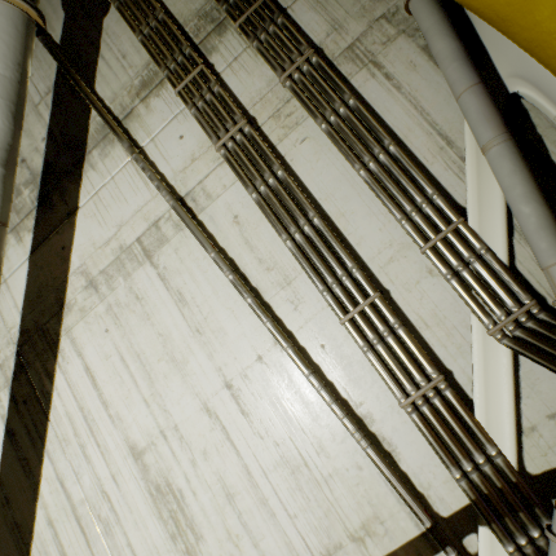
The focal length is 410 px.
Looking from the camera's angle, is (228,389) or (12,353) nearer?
(228,389)

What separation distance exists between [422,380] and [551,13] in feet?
8.87

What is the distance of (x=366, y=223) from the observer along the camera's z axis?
3.70m

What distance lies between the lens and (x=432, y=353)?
336cm

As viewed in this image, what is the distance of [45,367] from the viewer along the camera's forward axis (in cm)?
495

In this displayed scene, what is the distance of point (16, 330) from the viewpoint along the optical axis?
519 cm

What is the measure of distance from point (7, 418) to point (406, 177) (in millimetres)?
5156

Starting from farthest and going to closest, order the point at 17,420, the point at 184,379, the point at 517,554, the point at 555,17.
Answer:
the point at 17,420 → the point at 184,379 → the point at 517,554 → the point at 555,17

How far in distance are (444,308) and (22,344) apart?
4.73m

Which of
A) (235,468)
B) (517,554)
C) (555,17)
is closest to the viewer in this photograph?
(555,17)

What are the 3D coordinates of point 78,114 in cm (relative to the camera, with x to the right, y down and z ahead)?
(-235, -195, 520)

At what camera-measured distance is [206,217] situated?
4.36 m

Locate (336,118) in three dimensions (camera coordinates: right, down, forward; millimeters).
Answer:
(553, -1460, 3769)

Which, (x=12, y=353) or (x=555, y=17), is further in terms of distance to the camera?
(x=12, y=353)

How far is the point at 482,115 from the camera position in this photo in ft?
10.0

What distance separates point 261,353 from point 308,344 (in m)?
0.47

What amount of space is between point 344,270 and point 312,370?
3.02 feet

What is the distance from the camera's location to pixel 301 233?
380 centimetres

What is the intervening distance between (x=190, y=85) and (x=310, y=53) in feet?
4.34

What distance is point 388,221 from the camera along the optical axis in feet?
11.9

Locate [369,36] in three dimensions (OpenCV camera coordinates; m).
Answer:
(0.88, -2.29, 3.89)

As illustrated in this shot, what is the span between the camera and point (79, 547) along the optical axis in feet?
14.8

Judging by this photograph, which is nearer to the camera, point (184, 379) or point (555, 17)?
point (555, 17)
